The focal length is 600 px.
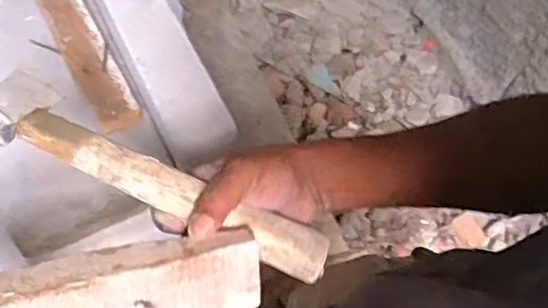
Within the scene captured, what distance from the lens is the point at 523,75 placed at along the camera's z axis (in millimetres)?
1398

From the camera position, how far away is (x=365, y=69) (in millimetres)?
1637

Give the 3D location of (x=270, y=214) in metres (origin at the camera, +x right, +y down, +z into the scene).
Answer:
(-0.003, 0.043, 0.437)

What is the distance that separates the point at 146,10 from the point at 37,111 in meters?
0.323

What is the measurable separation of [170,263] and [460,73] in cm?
138.9

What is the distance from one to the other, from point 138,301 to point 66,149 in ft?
0.389

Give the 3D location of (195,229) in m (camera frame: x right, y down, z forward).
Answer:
(-0.052, 0.050, 0.398)

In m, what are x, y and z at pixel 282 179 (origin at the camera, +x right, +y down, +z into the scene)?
(0.006, 0.018, 0.429)

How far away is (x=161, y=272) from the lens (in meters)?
0.377

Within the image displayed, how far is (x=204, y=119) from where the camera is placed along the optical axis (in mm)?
665

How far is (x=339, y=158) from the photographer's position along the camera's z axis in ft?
1.483

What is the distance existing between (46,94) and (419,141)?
11.36 inches

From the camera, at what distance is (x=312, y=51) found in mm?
1656

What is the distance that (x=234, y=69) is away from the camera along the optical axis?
1.599m

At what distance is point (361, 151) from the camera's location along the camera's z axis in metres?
0.453

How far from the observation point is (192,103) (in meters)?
0.669

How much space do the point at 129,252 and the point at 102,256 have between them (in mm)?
17
